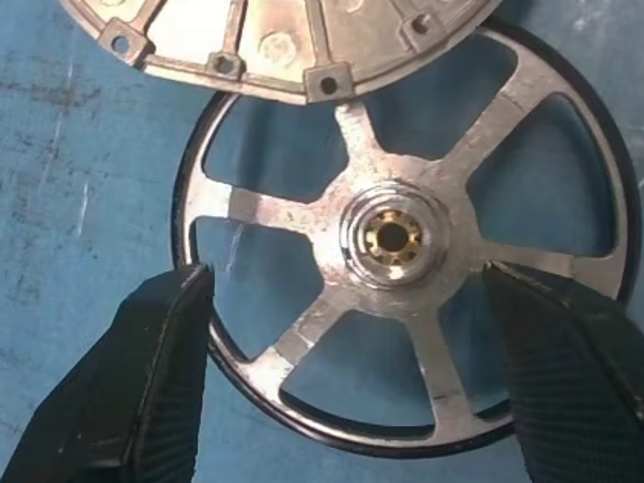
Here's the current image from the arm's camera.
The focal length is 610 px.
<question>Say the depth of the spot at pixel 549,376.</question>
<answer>Maybe 3.3 inches.</answer>
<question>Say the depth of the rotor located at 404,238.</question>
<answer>Maybe 4.4 inches.</answer>
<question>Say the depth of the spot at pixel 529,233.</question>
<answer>Maybe 4.9 inches.</answer>
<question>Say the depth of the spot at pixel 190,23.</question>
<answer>Maybe 3.8 inches.</answer>
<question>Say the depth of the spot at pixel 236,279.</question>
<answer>Maybe 6.2 inches.</answer>
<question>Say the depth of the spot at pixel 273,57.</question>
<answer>Maybe 3.8 inches.</answer>
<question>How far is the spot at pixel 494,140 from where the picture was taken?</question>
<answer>The depth is 4.4 inches.</answer>
